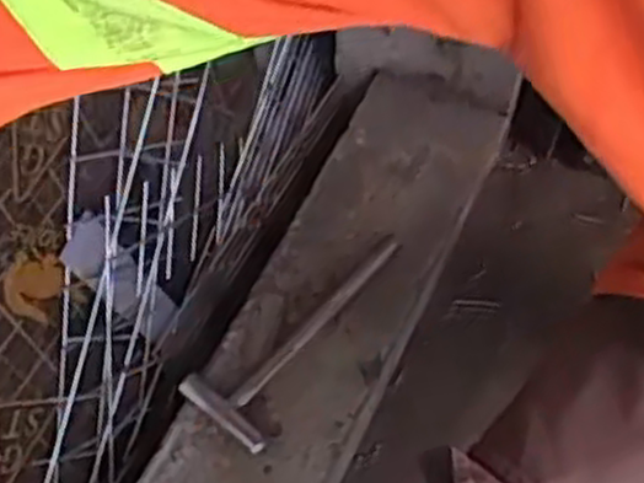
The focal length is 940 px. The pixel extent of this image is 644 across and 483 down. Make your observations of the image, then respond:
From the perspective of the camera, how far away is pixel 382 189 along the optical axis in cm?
94.1

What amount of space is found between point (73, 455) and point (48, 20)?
0.649m

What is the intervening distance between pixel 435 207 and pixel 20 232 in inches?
16.04

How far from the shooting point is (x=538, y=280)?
993mm

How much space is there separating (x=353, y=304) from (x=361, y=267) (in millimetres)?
40

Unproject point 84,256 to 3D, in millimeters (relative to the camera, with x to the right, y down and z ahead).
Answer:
(-199, 12, 784)

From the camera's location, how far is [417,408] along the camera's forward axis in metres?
0.924

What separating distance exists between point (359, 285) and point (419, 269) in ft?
0.247

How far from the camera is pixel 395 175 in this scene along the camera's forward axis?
0.950 metres

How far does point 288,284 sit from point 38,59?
2.017 ft

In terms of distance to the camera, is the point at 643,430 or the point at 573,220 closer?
the point at 643,430

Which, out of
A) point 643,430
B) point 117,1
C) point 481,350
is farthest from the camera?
point 481,350

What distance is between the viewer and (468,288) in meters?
0.987

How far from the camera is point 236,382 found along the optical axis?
85.0cm

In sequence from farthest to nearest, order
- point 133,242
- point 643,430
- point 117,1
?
point 133,242 → point 643,430 → point 117,1

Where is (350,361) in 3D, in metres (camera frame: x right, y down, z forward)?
(0.026, 0.110, 0.853)

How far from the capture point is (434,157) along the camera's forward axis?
967 millimetres

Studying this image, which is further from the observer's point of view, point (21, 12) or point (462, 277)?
point (462, 277)

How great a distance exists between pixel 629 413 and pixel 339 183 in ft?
1.782

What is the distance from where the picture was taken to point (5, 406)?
77.0 cm

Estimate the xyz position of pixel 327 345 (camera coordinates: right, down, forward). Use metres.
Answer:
(0.005, 0.095, 0.849)

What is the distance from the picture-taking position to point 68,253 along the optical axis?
2.532ft

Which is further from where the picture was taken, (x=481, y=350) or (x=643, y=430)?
(x=481, y=350)
